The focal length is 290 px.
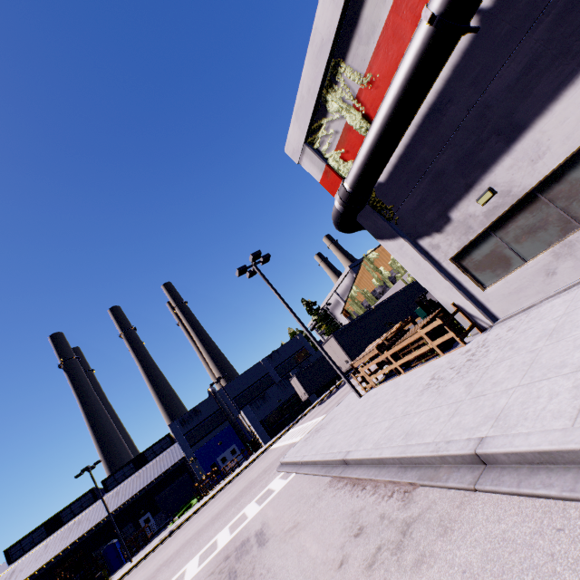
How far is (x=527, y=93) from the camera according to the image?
6.70m

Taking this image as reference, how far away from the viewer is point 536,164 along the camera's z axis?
23.4 feet

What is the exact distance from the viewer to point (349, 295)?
42.9 metres

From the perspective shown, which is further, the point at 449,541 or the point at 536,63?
the point at 536,63

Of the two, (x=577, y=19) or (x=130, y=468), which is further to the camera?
(x=130, y=468)

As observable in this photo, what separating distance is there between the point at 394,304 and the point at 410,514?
22.1m

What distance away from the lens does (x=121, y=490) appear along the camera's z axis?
40.1m

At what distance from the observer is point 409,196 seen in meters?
10.1

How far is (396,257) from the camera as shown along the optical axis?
37.4 feet

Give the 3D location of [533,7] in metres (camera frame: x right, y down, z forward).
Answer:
(5.08, -5.90, 6.06)

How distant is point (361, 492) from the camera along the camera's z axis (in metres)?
6.38

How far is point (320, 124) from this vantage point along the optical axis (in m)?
11.5

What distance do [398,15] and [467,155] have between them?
4.23m

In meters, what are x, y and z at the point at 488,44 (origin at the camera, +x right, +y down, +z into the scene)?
(4.68, -5.77, 6.82)

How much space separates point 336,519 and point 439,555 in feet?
10.6

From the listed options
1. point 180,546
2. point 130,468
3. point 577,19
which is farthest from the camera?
point 130,468

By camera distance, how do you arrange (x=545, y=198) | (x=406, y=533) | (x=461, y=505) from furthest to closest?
(x=545, y=198) > (x=406, y=533) > (x=461, y=505)

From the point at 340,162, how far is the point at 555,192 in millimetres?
6857

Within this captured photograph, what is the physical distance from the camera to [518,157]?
7.34 meters

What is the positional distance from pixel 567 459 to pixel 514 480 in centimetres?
68

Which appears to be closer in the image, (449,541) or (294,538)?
(449,541)

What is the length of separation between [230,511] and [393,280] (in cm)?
2854

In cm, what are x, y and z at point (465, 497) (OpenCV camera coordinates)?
(241, 285, 399)
